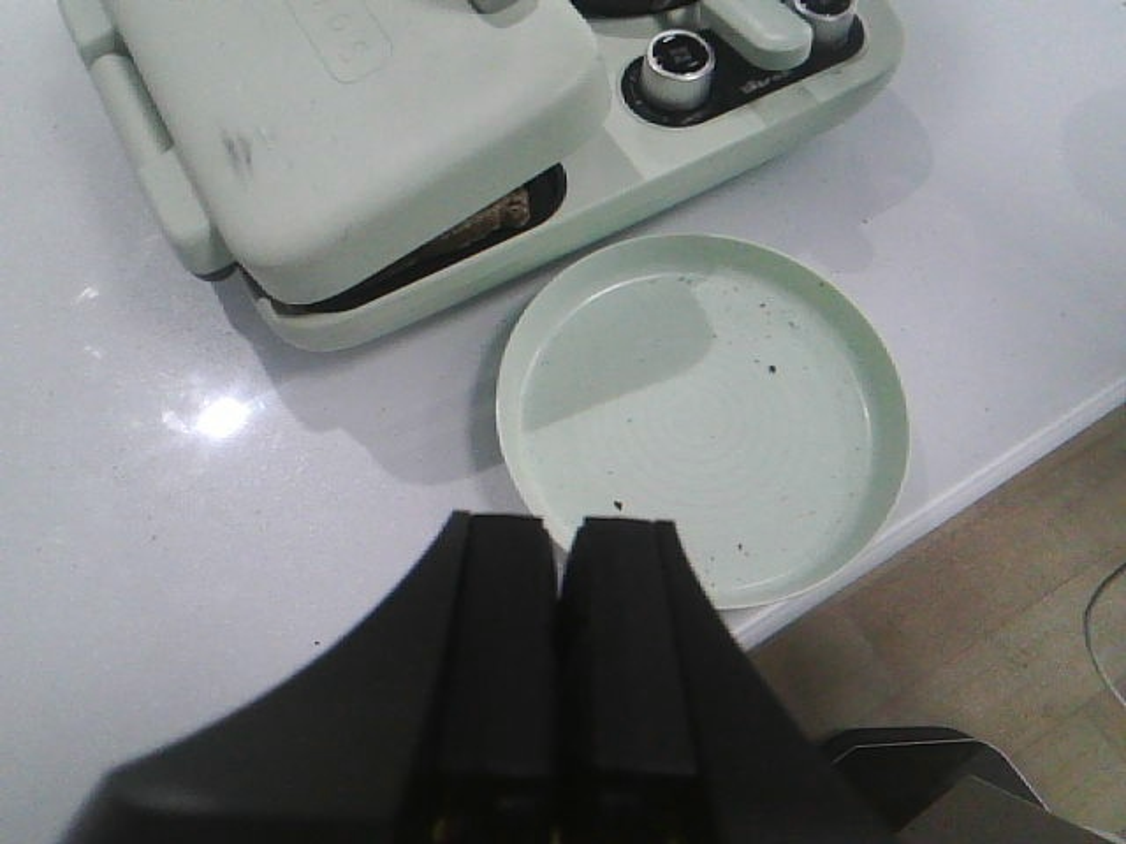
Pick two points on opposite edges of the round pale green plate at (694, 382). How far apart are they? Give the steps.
Actual span ≈ 18.4 cm
Edge pixels: (510, 337), (897, 487)
Apparent span = sqrt((897 - 510)^2 + (487 - 337)^2) = 415 px
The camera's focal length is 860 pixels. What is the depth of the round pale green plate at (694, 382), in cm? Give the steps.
Depth = focal length * actual span / apparent span = 860 * 18.4 / 415 = 38.1 cm
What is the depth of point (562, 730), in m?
0.08
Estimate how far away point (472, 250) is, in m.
0.37
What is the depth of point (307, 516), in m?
0.38
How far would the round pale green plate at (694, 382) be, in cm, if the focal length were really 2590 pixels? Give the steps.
Depth = focal length * actual span / apparent span = 2590 * 18.4 / 415 = 114.8 cm
